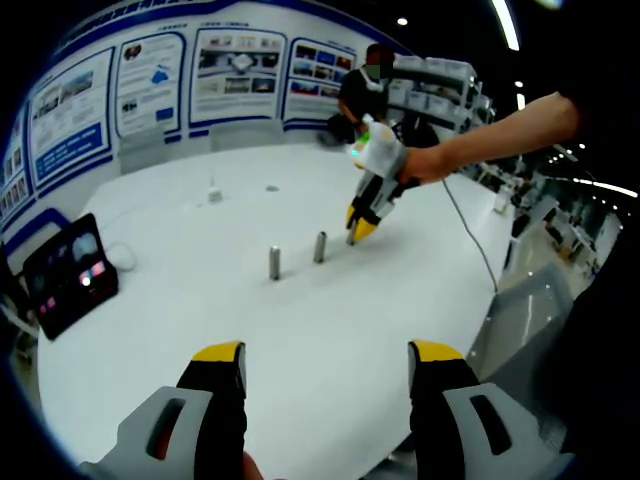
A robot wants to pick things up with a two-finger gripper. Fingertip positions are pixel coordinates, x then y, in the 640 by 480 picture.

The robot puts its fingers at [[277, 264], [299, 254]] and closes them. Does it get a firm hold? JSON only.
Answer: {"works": false, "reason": "finger_hits_object"}

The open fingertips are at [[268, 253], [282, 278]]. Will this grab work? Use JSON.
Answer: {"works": true}

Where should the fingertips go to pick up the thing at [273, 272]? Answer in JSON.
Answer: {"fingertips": [[258, 262], [293, 266]]}

